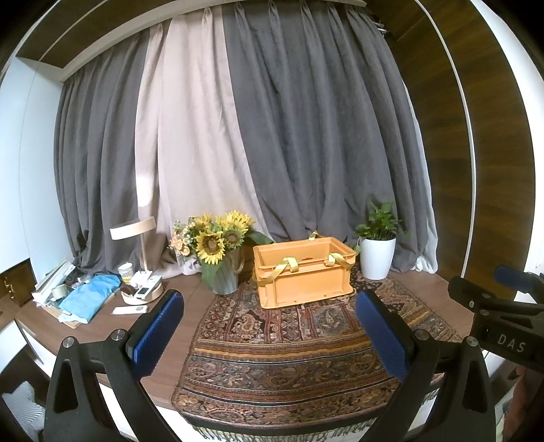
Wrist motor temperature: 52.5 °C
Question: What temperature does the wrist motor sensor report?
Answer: The wrist motor sensor reports 52.5 °C.

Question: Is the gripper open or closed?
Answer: Open

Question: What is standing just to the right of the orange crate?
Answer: A green plant in a white pot

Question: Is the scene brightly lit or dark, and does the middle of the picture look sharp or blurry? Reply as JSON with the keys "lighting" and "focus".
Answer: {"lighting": "bright", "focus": "sharp"}

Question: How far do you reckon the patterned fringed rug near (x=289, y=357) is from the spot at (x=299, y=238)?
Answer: Roughly 49.7cm

